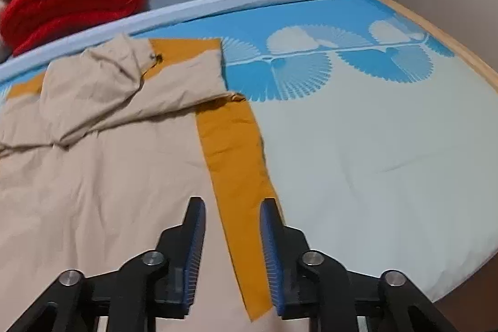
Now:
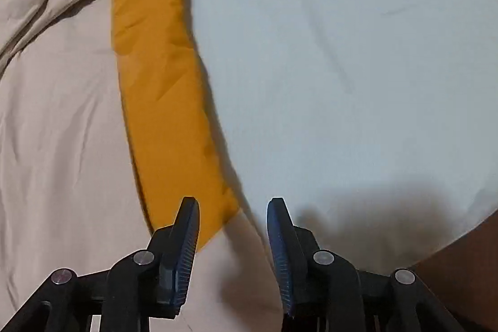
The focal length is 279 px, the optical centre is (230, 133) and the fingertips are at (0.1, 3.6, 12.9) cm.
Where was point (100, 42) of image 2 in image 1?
[192, 156]
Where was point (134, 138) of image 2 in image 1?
[229, 233]
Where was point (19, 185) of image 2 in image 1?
[102, 245]
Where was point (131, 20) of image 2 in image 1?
[220, 147]
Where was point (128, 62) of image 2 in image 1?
[221, 178]
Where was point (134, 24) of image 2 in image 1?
[223, 151]
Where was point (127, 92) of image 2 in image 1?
[222, 200]
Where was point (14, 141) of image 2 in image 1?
[99, 207]
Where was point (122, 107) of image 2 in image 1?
[218, 210]
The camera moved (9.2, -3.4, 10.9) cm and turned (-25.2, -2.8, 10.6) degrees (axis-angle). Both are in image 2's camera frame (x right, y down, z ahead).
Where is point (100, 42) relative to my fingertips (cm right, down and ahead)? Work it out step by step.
Same point in image 1: (192, 156)
Lens distortion: too large to triangulate
Depth by eye ≈ 25.8 cm
Right of the camera ≈ -13.6 cm
Down from the camera ≈ -9.5 cm
Offset = (right, down, depth) - fingertips = (-13.6, -9.5, 25.8) - (0.1, 3.6, 12.9) = (-13.7, -13.1, 12.9) cm
Between the fingers? no
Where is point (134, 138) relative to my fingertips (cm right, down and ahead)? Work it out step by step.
Same point in image 1: (229, 233)
Lens distortion: small
Without the rotation = (229, 233) rotated by (25.2, 2.8, -10.6) degrees = (249, 104)
Disparity in x = 249 - 134 = 115 px
Pixels from centre = 249 - 230 = 19 px
Depth = (focal length · move right - pixels from centre · move ahead) / disparity = (279 · 9.2 - 19 · 10.9) / 115 = (2566.8 - 207.1) / 115 = 2359.7 / 115 = 20.5 cm
Right of the camera ≈ -7.4 cm
Down from the camera ≈ 0.4 cm
Offset = (right, down, depth) - fingertips = (-7.4, 0.4, 20.5) - (0.1, 3.6, 12.9) = (-7.5, -3.2, 7.6) cm
Between the fingers? no
